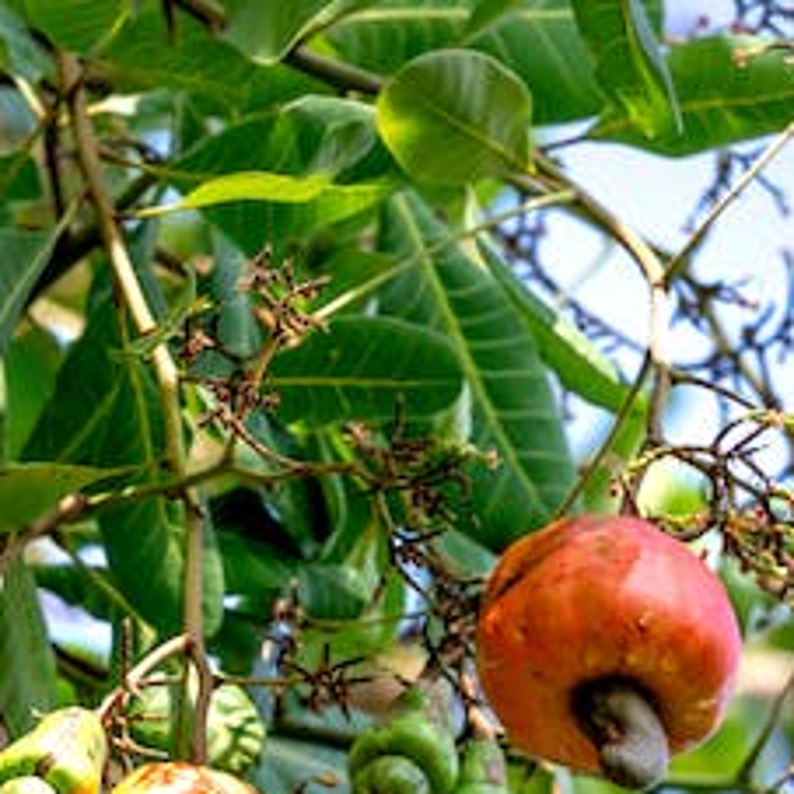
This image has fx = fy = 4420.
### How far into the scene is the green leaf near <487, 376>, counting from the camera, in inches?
44.6 in

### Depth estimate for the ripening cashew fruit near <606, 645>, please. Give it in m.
0.961 m

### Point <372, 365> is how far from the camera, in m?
1.091 m

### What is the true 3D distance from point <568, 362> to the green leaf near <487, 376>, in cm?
2.2 cm

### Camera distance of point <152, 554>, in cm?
107.8 cm

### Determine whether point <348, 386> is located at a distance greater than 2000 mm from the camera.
Nope

